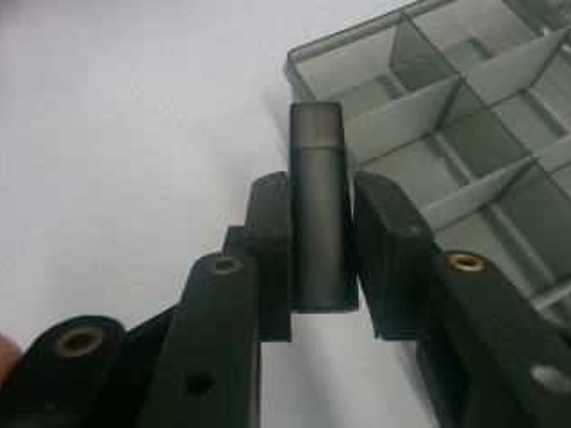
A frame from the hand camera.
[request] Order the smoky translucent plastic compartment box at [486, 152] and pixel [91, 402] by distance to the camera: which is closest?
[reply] Pixel [91, 402]
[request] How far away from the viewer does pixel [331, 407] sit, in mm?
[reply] 157 mm
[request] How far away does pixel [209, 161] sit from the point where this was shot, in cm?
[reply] 20.9 cm
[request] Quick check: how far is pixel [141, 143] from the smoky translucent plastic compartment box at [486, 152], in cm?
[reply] 17.7 cm
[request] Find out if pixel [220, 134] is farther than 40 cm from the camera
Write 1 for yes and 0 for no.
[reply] 0
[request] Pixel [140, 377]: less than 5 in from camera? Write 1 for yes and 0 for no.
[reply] 1
